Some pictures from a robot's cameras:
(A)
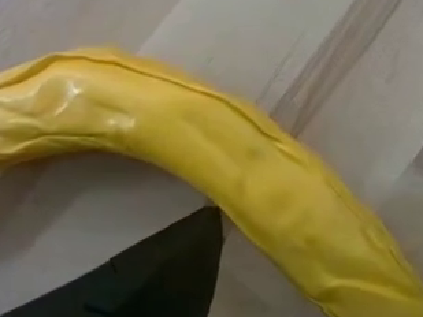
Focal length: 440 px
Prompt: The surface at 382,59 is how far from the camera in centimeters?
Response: 12.9

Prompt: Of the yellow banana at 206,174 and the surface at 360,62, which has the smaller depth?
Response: yellow banana at 206,174

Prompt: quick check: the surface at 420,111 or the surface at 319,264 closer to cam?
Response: surface at 319,264

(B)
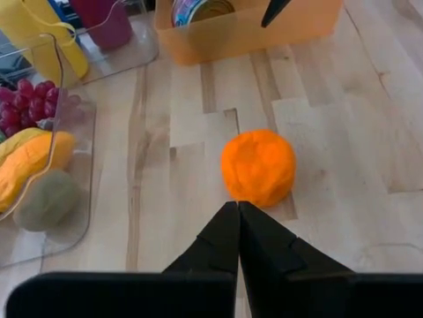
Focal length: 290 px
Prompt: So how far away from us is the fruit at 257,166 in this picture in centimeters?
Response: 25.2

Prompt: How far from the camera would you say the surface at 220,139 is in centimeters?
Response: 34.4

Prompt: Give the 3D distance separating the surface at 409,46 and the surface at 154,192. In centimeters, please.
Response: 36.6

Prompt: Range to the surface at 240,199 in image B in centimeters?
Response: 26.0

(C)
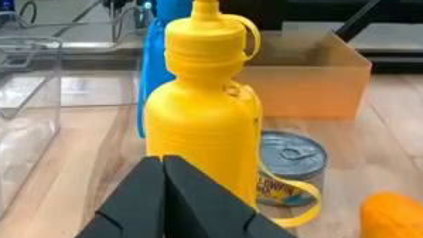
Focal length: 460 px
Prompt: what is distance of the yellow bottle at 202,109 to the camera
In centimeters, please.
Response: 26.4

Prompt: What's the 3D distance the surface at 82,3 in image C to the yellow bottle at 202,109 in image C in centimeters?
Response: 486.2

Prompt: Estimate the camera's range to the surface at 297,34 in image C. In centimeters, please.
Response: 74.2

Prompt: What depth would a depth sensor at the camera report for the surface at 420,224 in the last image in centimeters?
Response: 32.7

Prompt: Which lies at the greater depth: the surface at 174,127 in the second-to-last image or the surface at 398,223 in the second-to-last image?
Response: surface at 174,127 in the second-to-last image

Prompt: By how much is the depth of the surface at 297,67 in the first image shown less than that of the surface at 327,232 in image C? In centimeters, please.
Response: 26.0

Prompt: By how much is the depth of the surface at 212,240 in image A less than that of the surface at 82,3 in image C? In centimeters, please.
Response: 465.5

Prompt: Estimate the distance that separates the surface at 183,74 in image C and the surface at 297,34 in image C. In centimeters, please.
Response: 50.9

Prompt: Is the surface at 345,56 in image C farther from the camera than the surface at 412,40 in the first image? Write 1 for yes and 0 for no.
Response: 1

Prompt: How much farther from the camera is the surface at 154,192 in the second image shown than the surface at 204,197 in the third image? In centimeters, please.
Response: 23.9

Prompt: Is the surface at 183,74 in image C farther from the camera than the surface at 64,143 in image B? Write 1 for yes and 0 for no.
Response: 0

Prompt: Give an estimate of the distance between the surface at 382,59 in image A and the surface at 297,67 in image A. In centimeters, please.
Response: 2.7

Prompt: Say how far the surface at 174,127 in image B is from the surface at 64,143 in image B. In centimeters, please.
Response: 13.6

